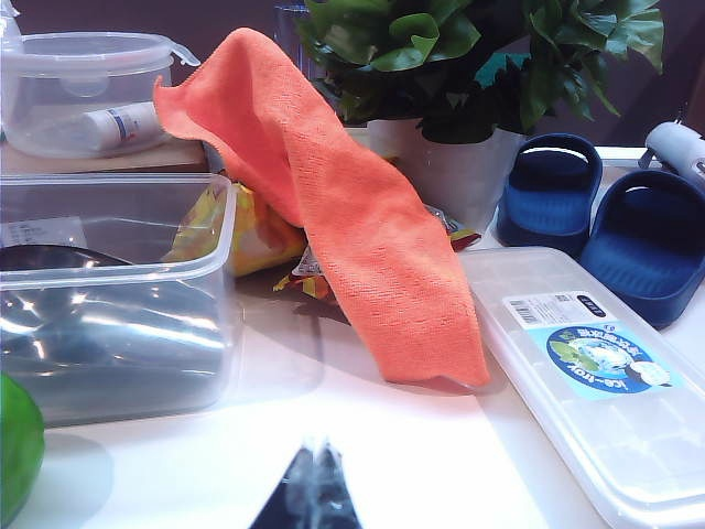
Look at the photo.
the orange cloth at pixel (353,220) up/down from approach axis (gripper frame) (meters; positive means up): -0.069
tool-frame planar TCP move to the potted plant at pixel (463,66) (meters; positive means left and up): [-0.075, 0.015]
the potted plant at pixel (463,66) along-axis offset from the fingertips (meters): 0.310
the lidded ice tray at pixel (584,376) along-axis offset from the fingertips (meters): 0.156
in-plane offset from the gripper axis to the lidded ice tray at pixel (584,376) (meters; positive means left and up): [-0.137, -0.128]
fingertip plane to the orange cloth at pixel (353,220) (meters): 0.238
